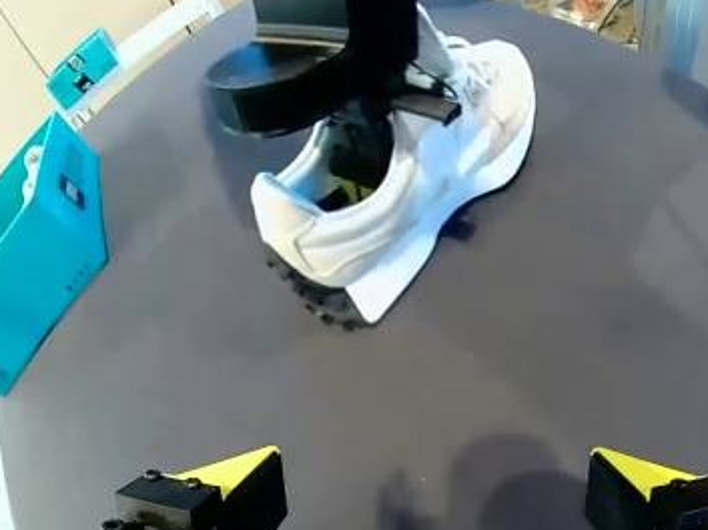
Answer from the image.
[INFO] the sneaker at 404,187 distance to camera: 0.25 m
[INFO] camera range to the point at 566,358: 0.24 m
[INFO] depth of the point at 468,93: 0.28 m
[INFO] sensor-to-point at 362,400 distance: 0.28 m
[INFO] depth to the point at 512,326: 0.26 m
[INFO] true distance the sneaker at 404,187 to the point at 468,93: 0.10 m
[INFO] the point at 642,213 depth (from camera): 0.27 m
